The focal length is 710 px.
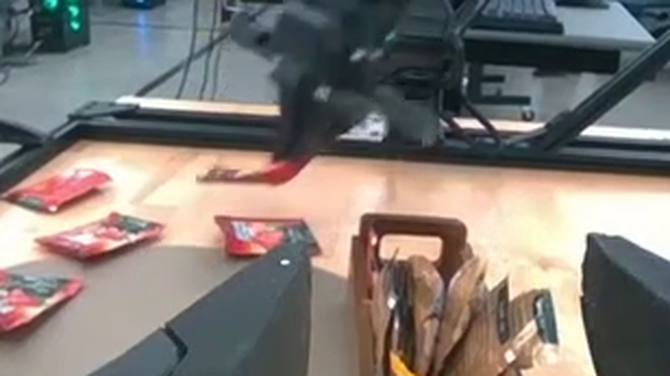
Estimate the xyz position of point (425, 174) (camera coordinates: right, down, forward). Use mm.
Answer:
(92, -14, 714)

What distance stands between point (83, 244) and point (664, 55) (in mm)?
571

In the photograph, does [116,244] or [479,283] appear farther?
[116,244]

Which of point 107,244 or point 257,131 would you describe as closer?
point 107,244

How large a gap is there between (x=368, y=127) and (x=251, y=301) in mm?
711

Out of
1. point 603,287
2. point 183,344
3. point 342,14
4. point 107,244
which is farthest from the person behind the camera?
point 107,244

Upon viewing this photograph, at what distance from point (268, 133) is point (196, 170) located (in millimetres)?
109

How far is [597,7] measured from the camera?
1.429m

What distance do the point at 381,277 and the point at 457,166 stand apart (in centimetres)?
40.8

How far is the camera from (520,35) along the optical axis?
3.700ft

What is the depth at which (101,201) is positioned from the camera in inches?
24.95

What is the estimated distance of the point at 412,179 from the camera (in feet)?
2.320

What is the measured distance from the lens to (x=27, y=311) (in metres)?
0.455

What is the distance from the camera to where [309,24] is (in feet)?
1.432

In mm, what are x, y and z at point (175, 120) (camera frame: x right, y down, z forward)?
(-183, -79, 819)

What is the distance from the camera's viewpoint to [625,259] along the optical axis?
0.092 metres

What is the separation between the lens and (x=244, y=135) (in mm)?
773

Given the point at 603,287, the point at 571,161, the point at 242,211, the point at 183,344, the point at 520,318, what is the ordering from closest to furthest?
the point at 183,344, the point at 603,287, the point at 520,318, the point at 242,211, the point at 571,161

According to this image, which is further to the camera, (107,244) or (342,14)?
(107,244)

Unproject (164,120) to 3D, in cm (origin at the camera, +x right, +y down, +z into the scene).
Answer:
(-19.5, -7.8, 81.7)

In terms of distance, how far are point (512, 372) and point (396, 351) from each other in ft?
0.182

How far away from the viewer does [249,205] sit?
0.633 metres

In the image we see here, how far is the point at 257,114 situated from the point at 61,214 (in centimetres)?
29.4
